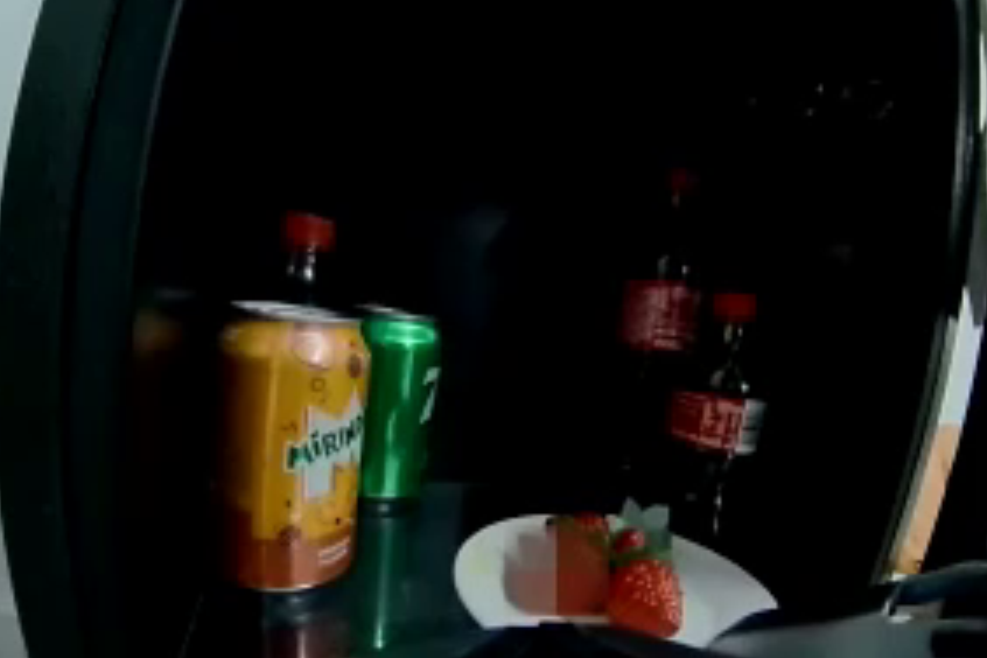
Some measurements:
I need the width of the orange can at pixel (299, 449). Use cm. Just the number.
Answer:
5.3
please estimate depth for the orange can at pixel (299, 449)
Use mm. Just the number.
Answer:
185
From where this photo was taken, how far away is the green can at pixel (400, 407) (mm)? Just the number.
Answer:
296
